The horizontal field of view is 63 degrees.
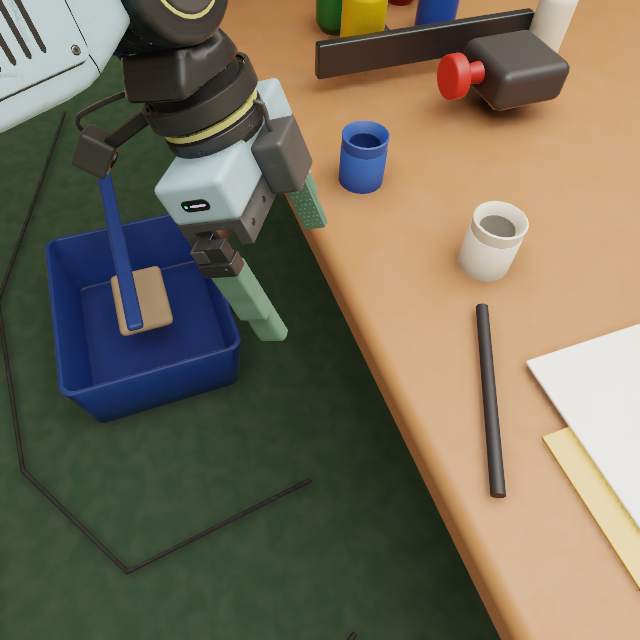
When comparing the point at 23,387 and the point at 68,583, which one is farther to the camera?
the point at 23,387

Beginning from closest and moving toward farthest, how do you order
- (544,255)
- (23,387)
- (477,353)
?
1. (477,353)
2. (544,255)
3. (23,387)

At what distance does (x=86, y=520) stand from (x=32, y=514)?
0.114 m

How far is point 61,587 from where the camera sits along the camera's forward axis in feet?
3.329

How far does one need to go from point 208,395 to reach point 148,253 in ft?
1.448

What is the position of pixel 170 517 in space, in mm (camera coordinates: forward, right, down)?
(1096, -313, 413)

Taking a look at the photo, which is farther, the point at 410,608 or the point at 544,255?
the point at 410,608

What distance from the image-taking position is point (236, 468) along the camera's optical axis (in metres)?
1.161

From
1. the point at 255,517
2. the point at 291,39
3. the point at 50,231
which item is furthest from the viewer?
the point at 50,231

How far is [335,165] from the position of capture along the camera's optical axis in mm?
625

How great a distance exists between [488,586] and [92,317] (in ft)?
4.074

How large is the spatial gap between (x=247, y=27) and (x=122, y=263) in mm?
498

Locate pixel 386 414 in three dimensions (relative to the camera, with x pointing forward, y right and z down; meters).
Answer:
(1.248, 0.158, 0.225)

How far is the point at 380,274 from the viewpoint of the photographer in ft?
1.735

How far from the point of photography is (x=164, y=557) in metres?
1.051

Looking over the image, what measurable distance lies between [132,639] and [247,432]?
447mm

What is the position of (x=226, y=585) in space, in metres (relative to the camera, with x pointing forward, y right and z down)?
(1.026, -0.183, 0.520)

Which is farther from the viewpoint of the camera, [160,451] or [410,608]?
[160,451]

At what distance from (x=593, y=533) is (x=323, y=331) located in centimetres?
101.7

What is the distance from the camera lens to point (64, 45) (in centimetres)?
21.7

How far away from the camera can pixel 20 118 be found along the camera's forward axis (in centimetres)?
21.1

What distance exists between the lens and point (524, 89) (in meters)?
0.634

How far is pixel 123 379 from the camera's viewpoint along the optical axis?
1.078 metres
